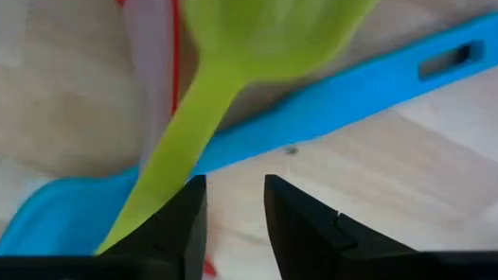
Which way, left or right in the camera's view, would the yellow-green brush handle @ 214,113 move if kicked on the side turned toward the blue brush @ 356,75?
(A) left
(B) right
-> (A) left
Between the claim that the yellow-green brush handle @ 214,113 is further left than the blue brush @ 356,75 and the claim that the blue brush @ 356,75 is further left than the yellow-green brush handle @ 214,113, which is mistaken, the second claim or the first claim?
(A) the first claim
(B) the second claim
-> (B) the second claim
